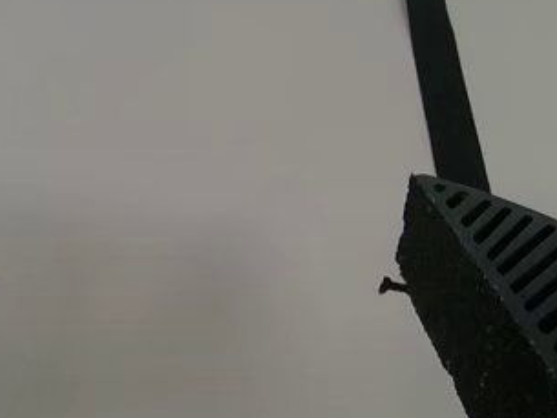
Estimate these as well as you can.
Question: From where this photo was taken, how far away is the black strip @ (430, 26) in cm? Answer in JSON.
Answer: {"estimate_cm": 41.8}

Question: Does the camera see the point at (298, 13) at a greater distance than the point at (349, 274)? Answer in JSON.
Answer: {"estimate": true}

Question: Which is nearer in depth, the point at (322, 382) or the point at (269, 81)? Answer in JSON.
Answer: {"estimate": "point at (322, 382)"}

Question: Tell me how far it is between the black strip @ (430, 26) and the point at (143, 241). (in cm) Answer in JSON.
Answer: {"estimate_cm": 21.4}

